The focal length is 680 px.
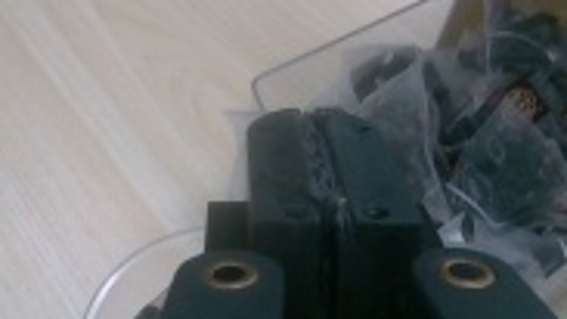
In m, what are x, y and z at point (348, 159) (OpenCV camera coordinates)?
(0.009, 0.000, 0.096)

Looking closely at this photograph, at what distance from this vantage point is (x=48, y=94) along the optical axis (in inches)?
12.36

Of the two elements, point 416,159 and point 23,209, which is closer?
point 416,159

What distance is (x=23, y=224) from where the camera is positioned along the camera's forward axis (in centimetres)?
26.0

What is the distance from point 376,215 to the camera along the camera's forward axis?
3.27 inches

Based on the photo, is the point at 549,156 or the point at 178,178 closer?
the point at 549,156

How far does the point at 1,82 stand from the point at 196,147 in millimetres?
99

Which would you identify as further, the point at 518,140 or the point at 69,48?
the point at 69,48

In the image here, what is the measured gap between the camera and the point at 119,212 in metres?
0.275

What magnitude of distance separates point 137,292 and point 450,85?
15.3 centimetres

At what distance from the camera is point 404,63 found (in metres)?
0.283

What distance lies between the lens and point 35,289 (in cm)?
24.2

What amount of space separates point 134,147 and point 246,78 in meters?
0.081

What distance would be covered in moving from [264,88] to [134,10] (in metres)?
0.156

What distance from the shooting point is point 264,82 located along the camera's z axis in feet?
0.840

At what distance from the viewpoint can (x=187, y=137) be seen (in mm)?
315

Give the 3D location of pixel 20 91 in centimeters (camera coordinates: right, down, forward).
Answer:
(-12.5, -3.2, 31.1)

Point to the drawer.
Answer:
[518, 144]
